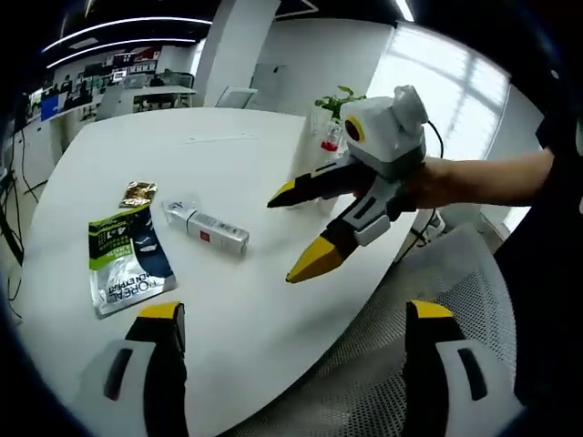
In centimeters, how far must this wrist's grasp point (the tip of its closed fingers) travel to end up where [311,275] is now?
3.5

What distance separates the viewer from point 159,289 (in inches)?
6.46

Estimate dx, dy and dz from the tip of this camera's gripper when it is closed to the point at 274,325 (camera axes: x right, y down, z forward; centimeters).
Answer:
(-2.0, 6.6, 6.1)

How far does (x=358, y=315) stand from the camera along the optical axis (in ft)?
0.772

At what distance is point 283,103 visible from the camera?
9.482ft

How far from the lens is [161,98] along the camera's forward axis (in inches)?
86.25

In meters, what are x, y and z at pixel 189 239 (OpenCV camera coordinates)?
(-0.146, 0.030, 0.234)

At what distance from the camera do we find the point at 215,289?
0.640 feet

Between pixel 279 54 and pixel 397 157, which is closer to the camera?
pixel 397 157

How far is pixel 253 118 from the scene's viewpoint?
36.59 inches

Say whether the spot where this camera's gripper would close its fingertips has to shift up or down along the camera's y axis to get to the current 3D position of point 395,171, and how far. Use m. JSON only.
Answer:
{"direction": "up", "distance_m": 0.092}

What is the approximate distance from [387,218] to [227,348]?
19.0 cm

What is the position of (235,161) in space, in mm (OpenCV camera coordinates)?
(-152, -142, 455)

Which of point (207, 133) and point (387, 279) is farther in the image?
point (207, 133)

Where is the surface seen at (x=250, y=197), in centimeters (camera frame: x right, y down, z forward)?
(-8.6, -3.9, 35.6)

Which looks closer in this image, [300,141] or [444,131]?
[300,141]

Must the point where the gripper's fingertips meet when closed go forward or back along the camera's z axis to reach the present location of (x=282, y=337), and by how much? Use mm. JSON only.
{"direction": "forward", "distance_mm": 53}

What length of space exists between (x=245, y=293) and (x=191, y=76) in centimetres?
452.0

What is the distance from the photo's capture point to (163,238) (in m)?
0.219

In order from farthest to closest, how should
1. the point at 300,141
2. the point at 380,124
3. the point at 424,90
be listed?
the point at 424,90
the point at 300,141
the point at 380,124

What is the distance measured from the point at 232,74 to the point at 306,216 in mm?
3008

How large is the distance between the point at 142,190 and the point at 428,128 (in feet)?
8.840

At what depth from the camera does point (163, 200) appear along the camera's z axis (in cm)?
27.1

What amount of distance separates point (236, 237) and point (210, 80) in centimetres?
291.6

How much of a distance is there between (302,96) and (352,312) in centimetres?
319.7

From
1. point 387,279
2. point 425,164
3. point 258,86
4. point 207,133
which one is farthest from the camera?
point 258,86

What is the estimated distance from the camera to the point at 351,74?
82.56 inches
